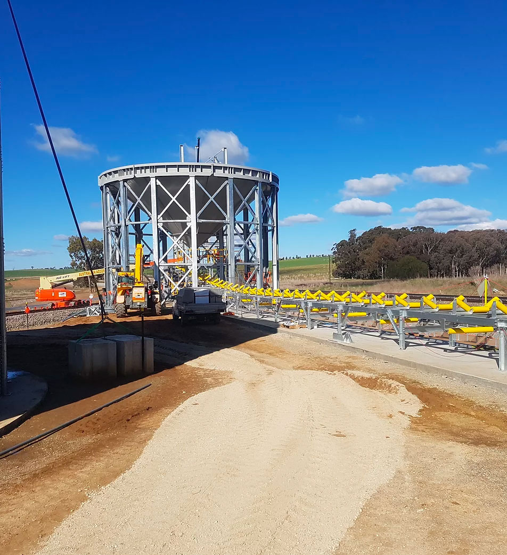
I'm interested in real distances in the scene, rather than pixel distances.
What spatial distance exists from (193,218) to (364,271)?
4094 centimetres

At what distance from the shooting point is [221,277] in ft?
115

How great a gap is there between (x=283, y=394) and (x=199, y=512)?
171 inches

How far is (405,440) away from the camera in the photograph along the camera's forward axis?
5914mm

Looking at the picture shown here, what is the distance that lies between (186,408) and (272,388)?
1.96 meters

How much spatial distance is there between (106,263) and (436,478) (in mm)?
33226

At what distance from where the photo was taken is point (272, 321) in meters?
20.0

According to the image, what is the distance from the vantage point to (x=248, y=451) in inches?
221

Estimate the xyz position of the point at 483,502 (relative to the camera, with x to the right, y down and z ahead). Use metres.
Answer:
(2.19, 2.14, 4.23)

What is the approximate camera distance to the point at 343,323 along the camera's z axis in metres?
14.0

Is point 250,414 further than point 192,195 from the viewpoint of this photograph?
No

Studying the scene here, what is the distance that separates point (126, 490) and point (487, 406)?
19.1 feet

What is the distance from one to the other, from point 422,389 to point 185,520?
5.78 m

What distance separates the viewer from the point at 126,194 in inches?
1326

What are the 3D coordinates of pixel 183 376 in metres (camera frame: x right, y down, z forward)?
(-1.63, 2.31, 10.34)

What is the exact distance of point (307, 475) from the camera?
4.87 meters

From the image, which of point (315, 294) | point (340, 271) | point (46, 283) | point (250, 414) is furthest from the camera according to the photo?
point (340, 271)

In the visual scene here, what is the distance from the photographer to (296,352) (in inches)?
515

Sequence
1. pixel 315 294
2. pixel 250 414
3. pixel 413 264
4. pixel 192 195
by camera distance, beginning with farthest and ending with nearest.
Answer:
pixel 413 264 → pixel 192 195 → pixel 315 294 → pixel 250 414

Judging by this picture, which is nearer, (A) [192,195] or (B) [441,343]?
(B) [441,343]

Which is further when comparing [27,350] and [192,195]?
[192,195]

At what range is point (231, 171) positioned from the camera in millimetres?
32750

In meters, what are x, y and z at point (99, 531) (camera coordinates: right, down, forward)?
(-1.35, 2.21, 3.88)
